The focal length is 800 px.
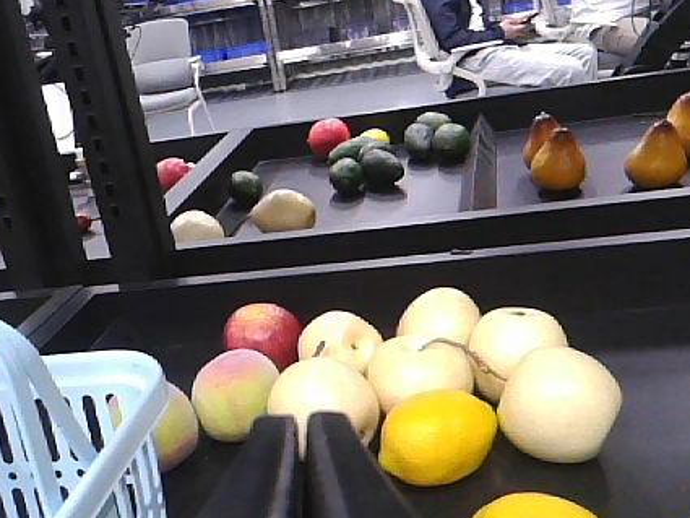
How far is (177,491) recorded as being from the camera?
611 millimetres

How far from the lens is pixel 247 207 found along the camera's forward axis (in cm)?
132.3

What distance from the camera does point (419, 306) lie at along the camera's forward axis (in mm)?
712

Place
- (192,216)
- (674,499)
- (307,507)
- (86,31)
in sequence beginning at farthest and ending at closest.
(192,216) → (86,31) → (674,499) → (307,507)

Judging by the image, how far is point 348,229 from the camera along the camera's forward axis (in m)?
0.916

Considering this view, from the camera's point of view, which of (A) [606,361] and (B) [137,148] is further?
(B) [137,148]

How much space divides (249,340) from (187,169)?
2.487ft

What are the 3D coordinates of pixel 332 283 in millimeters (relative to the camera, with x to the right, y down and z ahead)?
(-13, 25, 821)

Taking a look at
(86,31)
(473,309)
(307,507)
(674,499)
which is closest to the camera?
(307,507)

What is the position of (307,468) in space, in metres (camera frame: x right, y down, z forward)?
(-0.005, 0.027, 0.103)

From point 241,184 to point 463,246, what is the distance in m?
0.519

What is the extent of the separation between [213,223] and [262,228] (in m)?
0.074

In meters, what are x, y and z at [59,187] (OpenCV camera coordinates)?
(-0.334, -0.083, 0.924)

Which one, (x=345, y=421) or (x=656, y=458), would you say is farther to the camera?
(x=656, y=458)

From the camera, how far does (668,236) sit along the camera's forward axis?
2.552 feet

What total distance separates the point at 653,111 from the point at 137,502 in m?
1.319

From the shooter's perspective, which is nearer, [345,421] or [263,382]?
[345,421]

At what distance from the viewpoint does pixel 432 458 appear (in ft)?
1.811

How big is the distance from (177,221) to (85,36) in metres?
0.316

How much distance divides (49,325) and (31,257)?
0.457 ft

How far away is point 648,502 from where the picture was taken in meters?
0.531

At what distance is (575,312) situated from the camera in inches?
31.58

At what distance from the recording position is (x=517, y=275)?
79.7 cm
